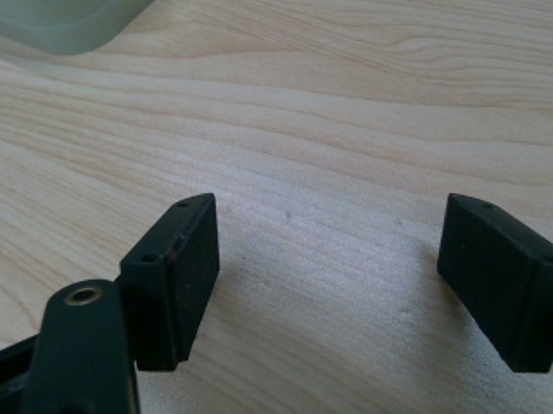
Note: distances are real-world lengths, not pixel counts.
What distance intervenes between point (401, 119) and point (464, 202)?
0.187ft

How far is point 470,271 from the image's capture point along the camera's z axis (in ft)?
0.26

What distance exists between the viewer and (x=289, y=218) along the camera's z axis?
0.381 ft

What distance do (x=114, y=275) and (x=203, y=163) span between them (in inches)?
1.77

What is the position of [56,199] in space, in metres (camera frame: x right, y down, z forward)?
(-0.072, -0.003, 0.128)

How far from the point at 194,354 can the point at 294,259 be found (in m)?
0.04

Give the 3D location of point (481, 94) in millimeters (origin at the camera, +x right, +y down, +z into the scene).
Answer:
(76, -42, 134)

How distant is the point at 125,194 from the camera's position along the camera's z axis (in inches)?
4.97

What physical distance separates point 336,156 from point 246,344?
0.07 meters

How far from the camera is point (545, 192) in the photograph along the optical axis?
11.1 centimetres

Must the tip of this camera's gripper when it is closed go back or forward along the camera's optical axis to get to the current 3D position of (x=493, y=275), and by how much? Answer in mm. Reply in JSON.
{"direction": "back", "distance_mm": 41}

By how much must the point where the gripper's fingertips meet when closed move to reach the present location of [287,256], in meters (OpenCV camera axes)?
(-0.012, 0.008, -0.002)

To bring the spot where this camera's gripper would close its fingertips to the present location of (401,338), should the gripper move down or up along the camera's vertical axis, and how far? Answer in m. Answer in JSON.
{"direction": "down", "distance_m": 0.028}

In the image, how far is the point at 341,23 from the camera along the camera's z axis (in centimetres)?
16.1

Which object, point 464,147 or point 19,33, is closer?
point 464,147

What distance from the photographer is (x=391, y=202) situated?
0.378 ft

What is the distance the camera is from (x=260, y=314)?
0.10 metres

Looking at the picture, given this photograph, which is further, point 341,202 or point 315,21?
point 315,21

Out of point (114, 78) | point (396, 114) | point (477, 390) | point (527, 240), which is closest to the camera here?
point (527, 240)

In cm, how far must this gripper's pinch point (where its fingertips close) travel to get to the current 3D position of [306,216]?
0.8

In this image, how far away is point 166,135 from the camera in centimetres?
13.7

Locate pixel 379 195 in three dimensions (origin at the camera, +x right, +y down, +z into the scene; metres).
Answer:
(0.033, -0.004, 0.117)

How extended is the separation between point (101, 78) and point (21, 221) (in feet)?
0.22

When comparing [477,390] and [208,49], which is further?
[208,49]

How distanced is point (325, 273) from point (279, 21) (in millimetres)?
117

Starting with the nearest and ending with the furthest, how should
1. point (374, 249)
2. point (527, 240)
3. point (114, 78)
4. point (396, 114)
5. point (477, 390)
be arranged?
point (527, 240) < point (477, 390) < point (374, 249) < point (396, 114) < point (114, 78)

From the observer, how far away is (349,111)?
13.5 cm
